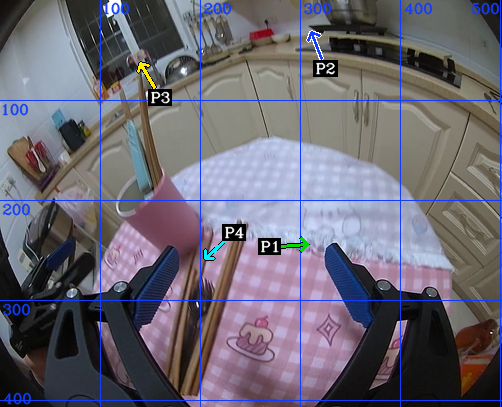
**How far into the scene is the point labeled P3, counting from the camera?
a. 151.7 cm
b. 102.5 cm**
b. 102.5 cm

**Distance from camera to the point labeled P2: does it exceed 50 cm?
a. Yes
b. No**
a. Yes

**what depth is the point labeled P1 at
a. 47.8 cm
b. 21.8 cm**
b. 21.8 cm

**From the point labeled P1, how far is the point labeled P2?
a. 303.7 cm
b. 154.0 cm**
b. 154.0 cm

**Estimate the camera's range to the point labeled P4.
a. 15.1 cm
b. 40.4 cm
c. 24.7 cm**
c. 24.7 cm

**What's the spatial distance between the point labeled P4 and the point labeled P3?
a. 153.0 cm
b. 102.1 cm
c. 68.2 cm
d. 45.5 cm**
a. 153.0 cm

